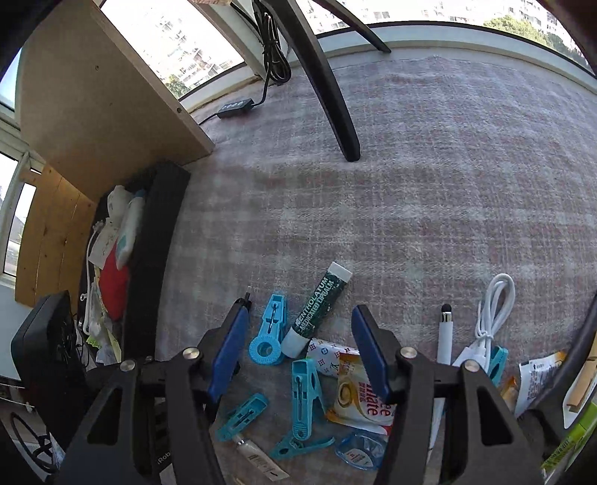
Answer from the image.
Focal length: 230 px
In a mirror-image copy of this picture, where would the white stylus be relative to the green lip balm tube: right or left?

left

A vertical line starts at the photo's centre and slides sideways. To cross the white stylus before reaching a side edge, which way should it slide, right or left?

right

